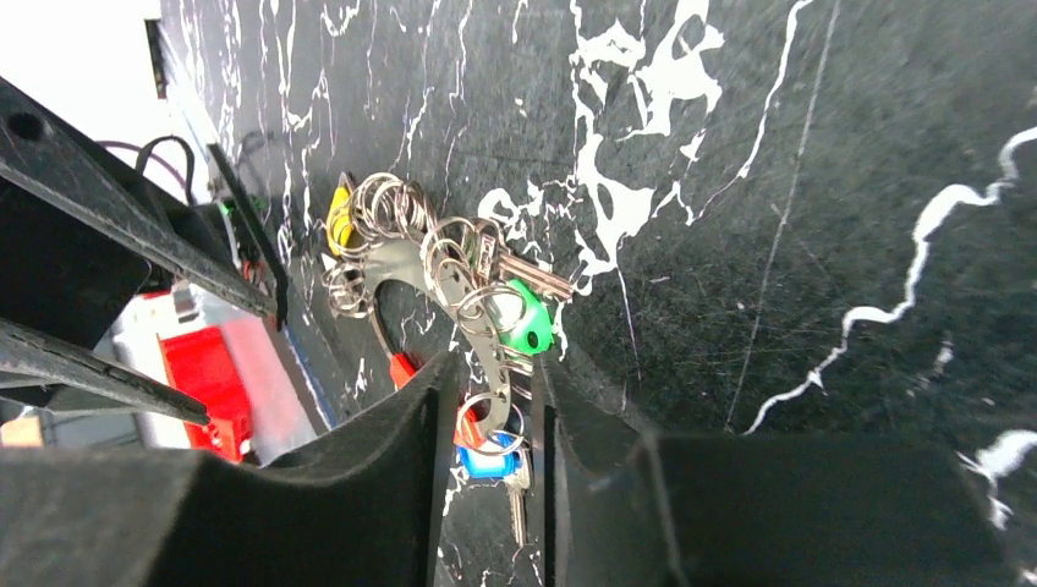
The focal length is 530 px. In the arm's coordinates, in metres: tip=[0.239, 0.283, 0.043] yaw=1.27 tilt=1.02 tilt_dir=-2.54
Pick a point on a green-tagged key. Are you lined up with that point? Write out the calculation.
Green-tagged key: pixel (531, 336)
Spot straight below the gripper: (563, 337)
Error right in the picture: about -0.012 m
Error up in the picture: about -0.004 m
Picture right, in the arm's axes = (cos(yaw), sin(yaw)) = (cos(1.27), sin(1.27)) = (0.296, 0.955)
Picture up, in the arm's axes = (-sin(yaw), cos(yaw)) = (-0.955, 0.296)
Move = error right * picture right + error up * picture up = -0.012 * (0.296, 0.955) + (-0.004) * (-0.955, 0.296) = (0.000, -0.013) m
New position = tip + move = (0.239, 0.283) + (0.000, -0.013) = (0.239, 0.270) m
Length of the move = sqrt(0.000^2 + (-0.013)^2) = 0.013 m
Lined up (within 0.02 m)? 0.013 < 0.02, so yes
